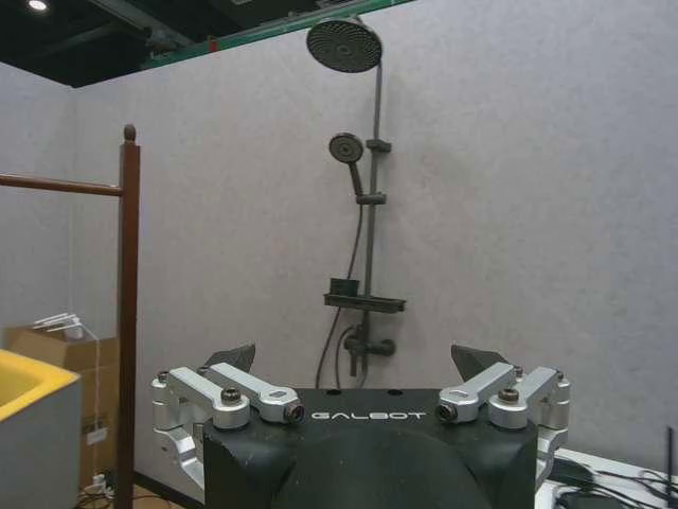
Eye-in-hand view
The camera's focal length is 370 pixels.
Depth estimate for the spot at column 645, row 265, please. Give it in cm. approximately 101.6 cm
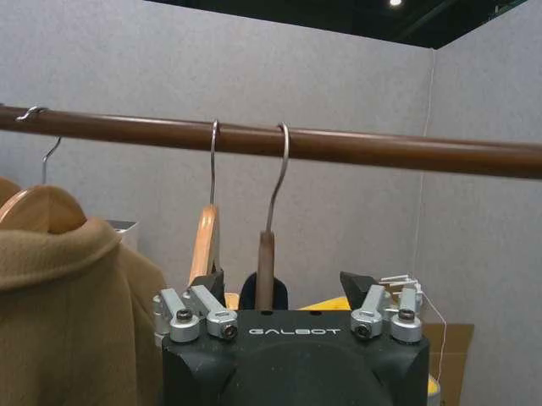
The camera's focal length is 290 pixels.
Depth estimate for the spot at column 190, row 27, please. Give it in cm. approximately 77.5 cm
